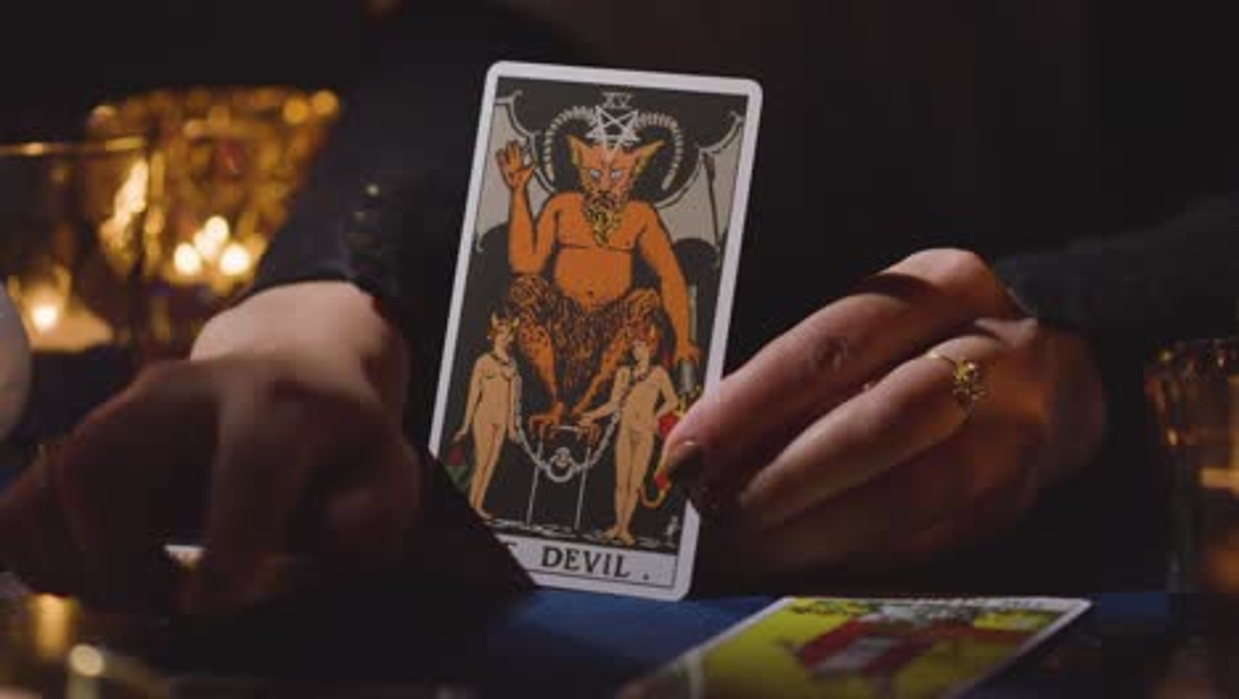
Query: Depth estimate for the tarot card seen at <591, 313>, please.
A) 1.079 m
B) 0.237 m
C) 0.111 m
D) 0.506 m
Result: D)
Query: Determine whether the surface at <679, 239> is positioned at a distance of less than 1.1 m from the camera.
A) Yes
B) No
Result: A)
